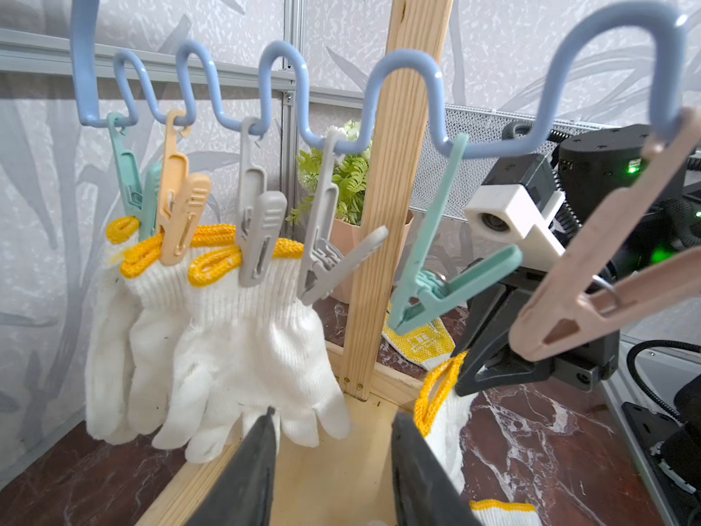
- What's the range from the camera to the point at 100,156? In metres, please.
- 0.343 m
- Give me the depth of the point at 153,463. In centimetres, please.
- 33.2 cm
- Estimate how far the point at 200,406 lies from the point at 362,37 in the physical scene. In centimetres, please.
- 67.8 cm
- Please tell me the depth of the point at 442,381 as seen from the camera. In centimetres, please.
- 19.9 cm
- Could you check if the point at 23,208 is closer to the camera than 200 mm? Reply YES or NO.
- NO
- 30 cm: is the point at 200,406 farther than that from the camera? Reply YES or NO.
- NO
